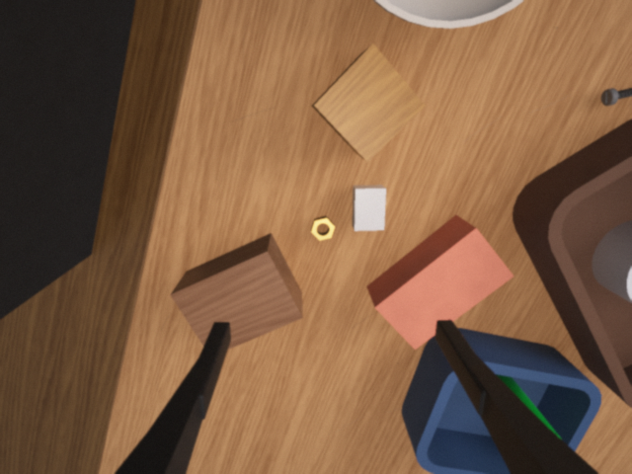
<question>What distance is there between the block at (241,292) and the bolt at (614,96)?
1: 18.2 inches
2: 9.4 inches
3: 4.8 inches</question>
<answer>2</answer>
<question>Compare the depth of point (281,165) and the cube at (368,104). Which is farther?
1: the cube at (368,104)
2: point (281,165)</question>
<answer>2</answer>
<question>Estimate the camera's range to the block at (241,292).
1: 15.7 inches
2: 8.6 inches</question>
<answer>2</answer>
